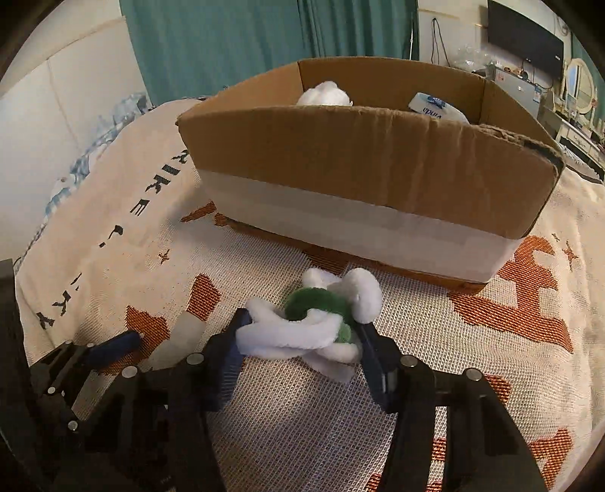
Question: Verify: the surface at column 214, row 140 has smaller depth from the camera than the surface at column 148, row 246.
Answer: yes

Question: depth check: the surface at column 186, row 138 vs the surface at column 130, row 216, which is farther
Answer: the surface at column 130, row 216

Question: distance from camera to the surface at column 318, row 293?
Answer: 11 cm

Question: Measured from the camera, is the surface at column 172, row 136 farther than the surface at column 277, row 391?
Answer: yes

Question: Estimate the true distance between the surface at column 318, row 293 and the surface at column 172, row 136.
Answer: 45 cm

